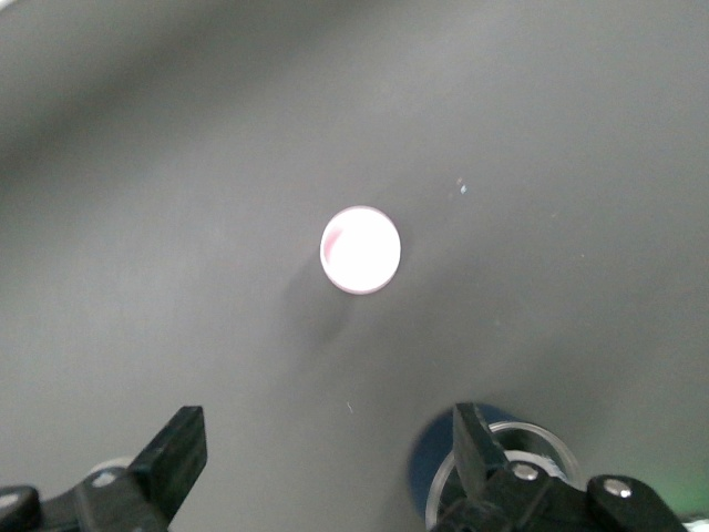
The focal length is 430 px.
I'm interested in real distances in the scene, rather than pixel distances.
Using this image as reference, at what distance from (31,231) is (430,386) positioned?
445mm

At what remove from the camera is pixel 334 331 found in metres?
0.476

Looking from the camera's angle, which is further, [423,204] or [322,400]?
[423,204]

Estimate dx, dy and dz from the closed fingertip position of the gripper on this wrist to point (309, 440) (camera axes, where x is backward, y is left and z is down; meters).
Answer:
(-0.302, 0.042, 0.123)

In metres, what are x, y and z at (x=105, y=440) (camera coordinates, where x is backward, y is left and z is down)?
(-0.423, 0.251, 0.169)

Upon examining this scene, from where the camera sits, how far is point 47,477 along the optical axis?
41.1 centimetres

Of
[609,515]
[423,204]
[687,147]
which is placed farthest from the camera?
[687,147]

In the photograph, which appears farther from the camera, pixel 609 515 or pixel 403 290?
pixel 403 290

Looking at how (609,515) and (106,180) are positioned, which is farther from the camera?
(106,180)

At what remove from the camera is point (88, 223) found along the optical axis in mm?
425

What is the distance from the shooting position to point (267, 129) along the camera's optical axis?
0.466 meters

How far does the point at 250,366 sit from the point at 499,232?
0.329 metres

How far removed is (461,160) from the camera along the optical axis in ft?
1.691

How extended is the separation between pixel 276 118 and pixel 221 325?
232mm

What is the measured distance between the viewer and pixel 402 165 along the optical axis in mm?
499

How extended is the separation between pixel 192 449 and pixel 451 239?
0.416m

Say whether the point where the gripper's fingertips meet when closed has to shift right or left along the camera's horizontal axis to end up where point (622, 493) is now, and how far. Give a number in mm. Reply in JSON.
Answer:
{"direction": "right", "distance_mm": 69}

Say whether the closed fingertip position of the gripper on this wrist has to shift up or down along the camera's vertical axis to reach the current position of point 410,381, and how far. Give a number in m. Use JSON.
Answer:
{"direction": "down", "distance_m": 0.065}

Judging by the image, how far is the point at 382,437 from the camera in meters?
0.484

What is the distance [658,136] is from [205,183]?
0.593 meters

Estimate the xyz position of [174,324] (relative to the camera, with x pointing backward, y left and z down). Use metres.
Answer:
(-0.440, 0.189, 0.055)

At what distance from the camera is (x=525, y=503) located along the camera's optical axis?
0.094 meters

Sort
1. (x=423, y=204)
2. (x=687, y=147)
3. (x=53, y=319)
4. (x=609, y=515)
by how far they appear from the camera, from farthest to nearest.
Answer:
1. (x=687, y=147)
2. (x=423, y=204)
3. (x=53, y=319)
4. (x=609, y=515)

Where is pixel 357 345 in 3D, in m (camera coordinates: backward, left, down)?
(-0.481, 0.001, 0.083)

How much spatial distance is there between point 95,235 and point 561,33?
0.605 meters

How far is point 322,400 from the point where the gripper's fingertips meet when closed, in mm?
318

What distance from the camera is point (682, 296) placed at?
1.907ft
